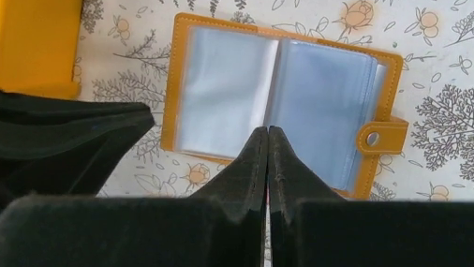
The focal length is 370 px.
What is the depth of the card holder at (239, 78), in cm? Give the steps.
Actual span ≈ 16.9 cm
Opposite edges: (168, 85), (406, 131)
Span in the image = √((406 - 168)² + (131 - 85)²) = 242 px
Distance from the camera = focal length · actual span / span in the image = 370 · 16.9 / 242 = 25.8 cm
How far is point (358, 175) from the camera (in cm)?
24.8
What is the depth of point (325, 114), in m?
0.25
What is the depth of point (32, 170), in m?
0.16
